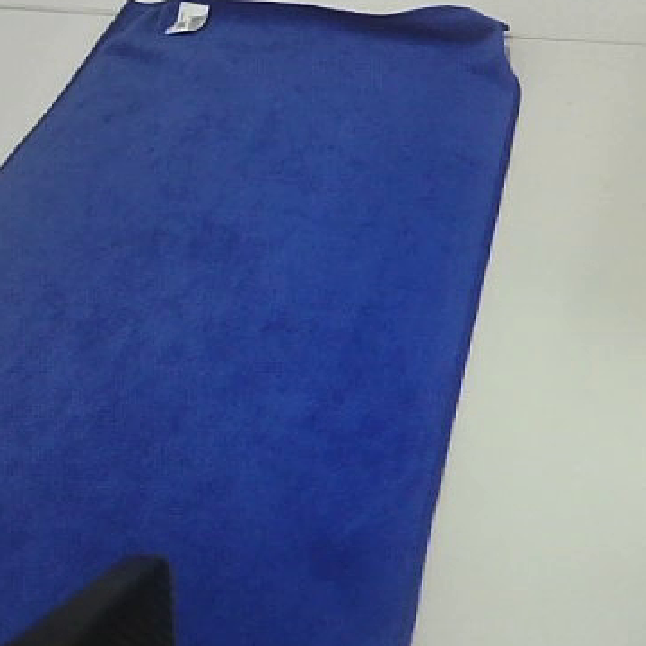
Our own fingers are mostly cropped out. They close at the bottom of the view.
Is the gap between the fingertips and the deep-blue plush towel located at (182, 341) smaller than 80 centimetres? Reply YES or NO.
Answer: YES
